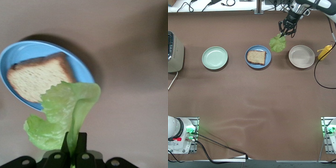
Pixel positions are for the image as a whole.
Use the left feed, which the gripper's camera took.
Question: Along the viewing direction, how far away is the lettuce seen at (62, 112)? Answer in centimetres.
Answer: approximately 14.4 centimetres

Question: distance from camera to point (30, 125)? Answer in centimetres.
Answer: approximately 16.3 centimetres

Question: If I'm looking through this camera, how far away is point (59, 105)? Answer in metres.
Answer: approximately 0.143 metres

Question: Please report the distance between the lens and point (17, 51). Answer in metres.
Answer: approximately 0.328 metres

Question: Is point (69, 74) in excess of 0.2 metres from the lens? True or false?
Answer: true

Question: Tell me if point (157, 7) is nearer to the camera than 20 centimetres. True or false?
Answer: false

